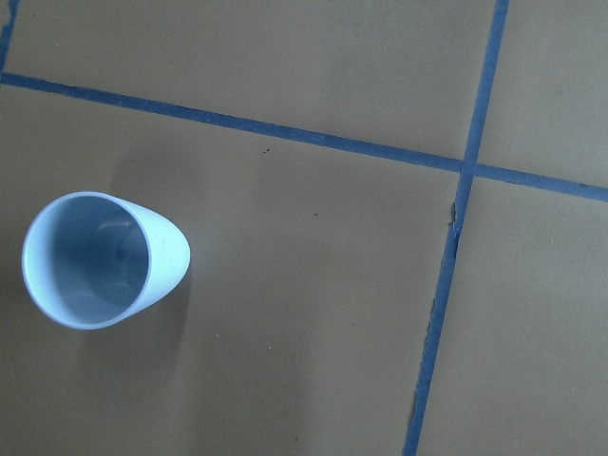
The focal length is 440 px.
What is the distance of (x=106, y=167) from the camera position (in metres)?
0.362

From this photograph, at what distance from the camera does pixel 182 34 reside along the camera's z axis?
1.192ft

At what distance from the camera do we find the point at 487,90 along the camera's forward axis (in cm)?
34.6

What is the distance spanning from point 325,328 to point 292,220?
8.9cm

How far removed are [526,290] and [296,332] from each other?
18.1cm

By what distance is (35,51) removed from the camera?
37.1 cm

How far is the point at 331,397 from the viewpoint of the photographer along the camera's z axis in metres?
0.344

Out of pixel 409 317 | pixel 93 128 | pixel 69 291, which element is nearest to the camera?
pixel 69 291

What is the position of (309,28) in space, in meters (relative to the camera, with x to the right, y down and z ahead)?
(0.003, -0.160, 0.357)

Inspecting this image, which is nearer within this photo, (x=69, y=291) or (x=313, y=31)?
(x=69, y=291)

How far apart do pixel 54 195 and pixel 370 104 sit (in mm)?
270

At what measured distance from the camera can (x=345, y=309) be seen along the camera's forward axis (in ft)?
1.134

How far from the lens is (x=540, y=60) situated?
13.54 inches

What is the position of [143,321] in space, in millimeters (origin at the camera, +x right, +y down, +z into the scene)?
(-130, 77, 355)

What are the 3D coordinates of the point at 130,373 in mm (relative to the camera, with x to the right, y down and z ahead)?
(-141, 119, 354)

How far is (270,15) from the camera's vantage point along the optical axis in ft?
1.178

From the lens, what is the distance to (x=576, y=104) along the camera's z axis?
0.341 m

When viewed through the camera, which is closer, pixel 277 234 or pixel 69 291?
pixel 69 291

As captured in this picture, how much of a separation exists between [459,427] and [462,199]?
0.176 meters

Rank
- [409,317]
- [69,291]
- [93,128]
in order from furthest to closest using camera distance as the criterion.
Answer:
1. [93,128]
2. [409,317]
3. [69,291]

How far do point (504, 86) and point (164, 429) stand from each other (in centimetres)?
38.3

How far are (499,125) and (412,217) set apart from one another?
0.098 meters

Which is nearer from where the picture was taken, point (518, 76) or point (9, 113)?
point (518, 76)
